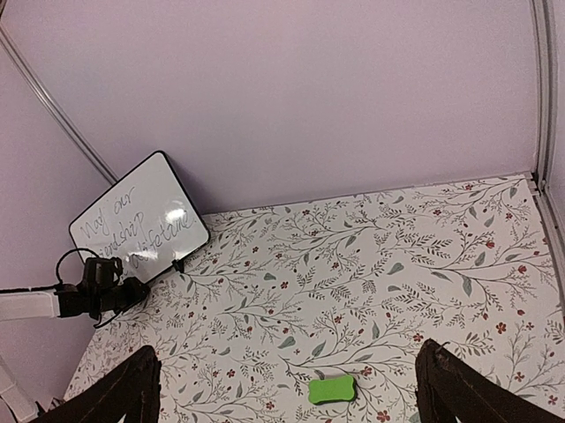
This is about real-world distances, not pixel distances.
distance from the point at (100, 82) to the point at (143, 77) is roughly 161 mm
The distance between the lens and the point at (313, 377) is 417 mm.
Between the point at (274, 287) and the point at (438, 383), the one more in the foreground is the point at (438, 383).
